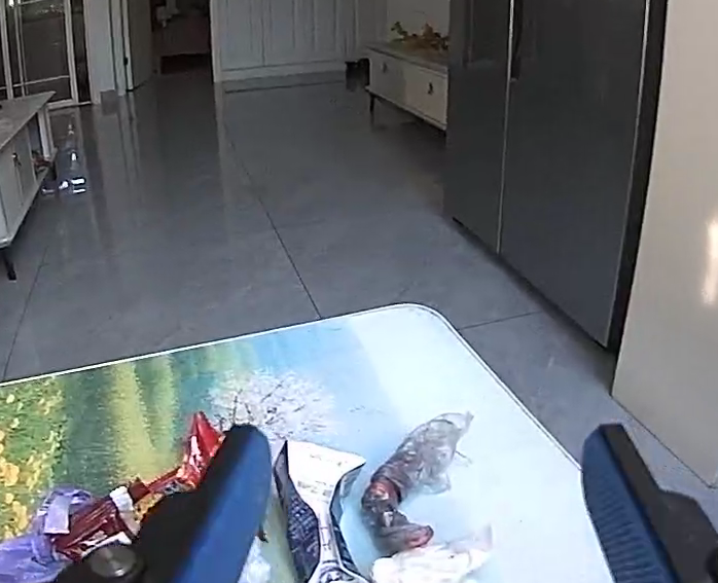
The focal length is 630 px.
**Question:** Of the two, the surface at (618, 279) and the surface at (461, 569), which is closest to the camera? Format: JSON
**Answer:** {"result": "surface at (461, 569)"}

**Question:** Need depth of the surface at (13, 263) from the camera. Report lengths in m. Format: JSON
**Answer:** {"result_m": 1.88}

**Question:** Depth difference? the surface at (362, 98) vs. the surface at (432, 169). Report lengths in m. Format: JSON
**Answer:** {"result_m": 1.44}

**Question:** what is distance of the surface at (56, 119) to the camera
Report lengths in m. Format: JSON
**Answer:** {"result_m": 4.00}

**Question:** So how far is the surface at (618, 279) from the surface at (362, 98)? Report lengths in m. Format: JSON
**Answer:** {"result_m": 3.14}

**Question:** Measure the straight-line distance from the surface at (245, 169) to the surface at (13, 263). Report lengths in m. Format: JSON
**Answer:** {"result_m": 1.13}

